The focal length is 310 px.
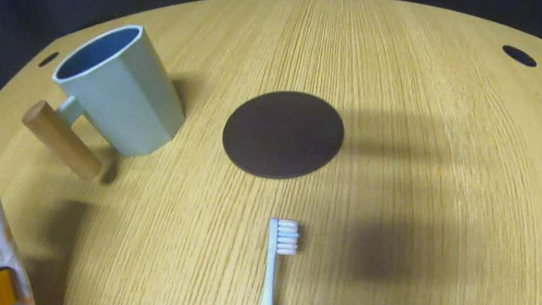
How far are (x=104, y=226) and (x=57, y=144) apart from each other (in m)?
0.068

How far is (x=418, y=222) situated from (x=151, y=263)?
0.483ft

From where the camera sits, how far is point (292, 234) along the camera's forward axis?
0.140 m

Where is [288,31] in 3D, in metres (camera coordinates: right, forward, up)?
(0.018, 0.295, 0.149)

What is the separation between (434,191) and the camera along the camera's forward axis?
15.1cm

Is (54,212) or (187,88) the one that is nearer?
(54,212)

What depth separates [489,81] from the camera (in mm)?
218

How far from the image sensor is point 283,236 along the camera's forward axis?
0.140 metres

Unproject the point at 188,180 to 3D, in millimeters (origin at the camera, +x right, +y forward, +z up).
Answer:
(-50, 178, -18)

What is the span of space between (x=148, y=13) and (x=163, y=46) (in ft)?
0.740

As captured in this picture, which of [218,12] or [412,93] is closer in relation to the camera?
[412,93]

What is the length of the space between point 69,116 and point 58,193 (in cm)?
9.1

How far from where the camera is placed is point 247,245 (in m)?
0.145

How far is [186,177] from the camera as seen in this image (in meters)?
0.180

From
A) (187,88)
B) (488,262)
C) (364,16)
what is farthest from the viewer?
(364,16)

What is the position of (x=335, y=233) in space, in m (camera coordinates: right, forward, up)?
(0.033, 0.143, -0.045)

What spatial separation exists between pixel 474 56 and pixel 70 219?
1.322 feet

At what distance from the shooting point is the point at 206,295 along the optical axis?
0.129 metres

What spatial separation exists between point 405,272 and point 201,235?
10.8 cm

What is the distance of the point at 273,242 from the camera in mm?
137

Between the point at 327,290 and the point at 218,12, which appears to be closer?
the point at 327,290

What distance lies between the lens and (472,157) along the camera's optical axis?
0.164m

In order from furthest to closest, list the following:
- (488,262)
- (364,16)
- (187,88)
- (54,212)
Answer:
(364,16) > (187,88) > (54,212) > (488,262)
